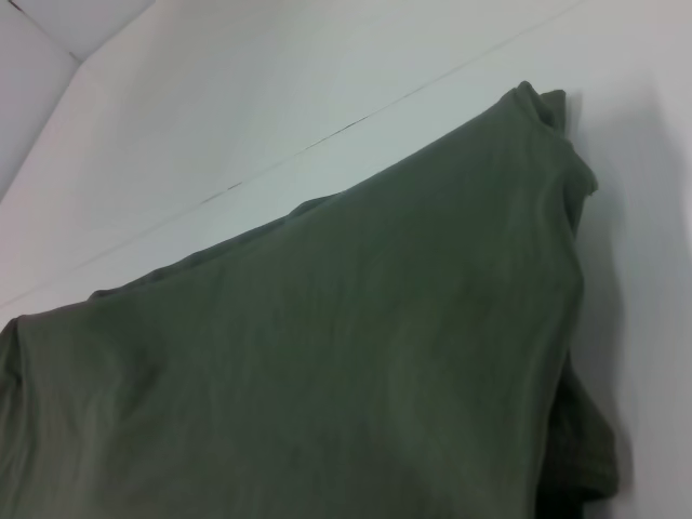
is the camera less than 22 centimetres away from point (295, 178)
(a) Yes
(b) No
b
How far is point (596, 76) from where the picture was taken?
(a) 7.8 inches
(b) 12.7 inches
b
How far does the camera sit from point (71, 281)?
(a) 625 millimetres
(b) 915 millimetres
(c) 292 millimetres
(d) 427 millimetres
a
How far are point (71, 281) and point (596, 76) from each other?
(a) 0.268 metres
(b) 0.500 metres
b
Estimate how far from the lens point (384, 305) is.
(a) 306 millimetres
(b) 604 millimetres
a
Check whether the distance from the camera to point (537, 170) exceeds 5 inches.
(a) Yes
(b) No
a
